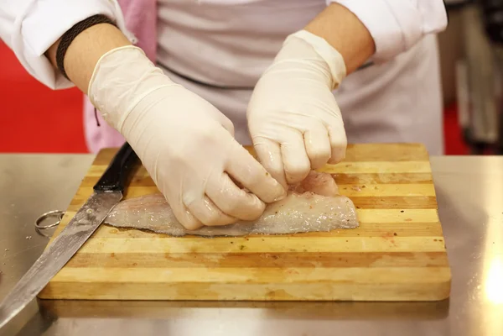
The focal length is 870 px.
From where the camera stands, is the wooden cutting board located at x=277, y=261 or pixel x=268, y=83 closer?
The wooden cutting board located at x=277, y=261.
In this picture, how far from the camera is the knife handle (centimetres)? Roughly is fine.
89 centimetres.
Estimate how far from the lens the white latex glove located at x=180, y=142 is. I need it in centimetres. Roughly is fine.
79 centimetres.
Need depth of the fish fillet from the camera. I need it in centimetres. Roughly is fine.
81 centimetres.
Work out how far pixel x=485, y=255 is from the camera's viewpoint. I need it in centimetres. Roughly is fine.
78 centimetres.
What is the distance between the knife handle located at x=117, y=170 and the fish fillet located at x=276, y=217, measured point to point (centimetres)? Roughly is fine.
18 centimetres.
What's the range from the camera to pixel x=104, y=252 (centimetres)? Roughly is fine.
78 centimetres.
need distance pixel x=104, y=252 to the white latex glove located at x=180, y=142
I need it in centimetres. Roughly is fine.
12 centimetres.
